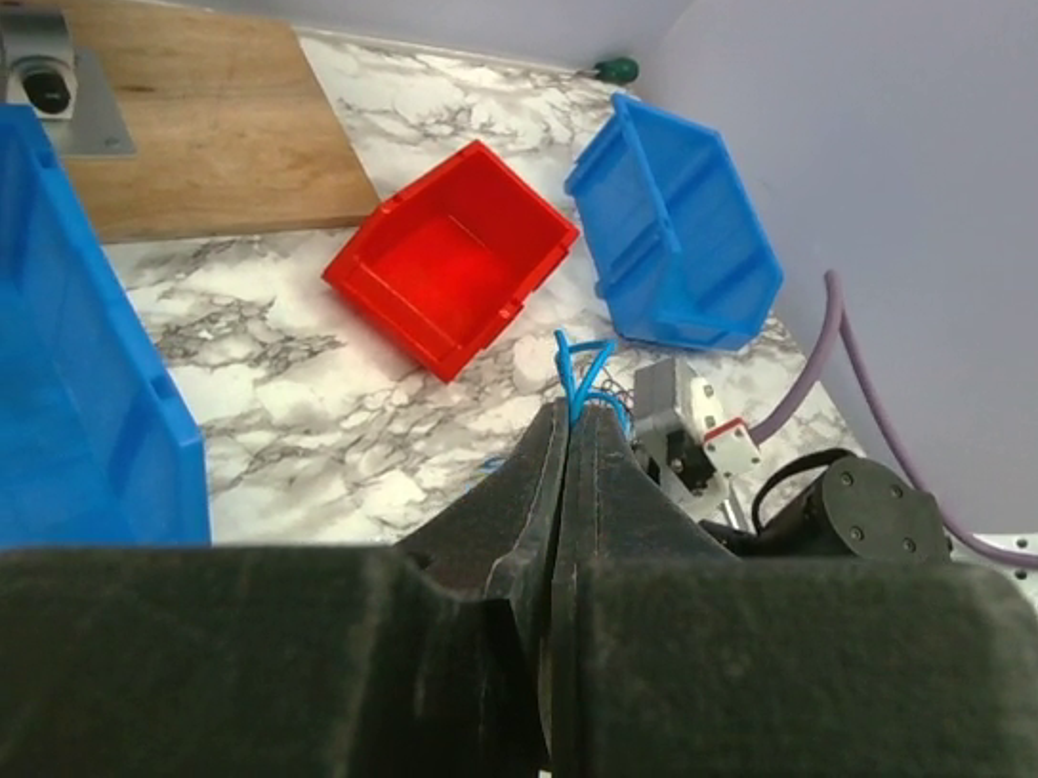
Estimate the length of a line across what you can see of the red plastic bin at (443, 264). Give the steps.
Physical size ≈ 12.2 cm
Edges: (389, 198), (516, 313)
Size in the image = √((516 - 389)² + (313 - 198)²) = 171 px
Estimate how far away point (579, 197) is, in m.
0.79
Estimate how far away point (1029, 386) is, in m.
0.77
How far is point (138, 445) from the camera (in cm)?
35.9
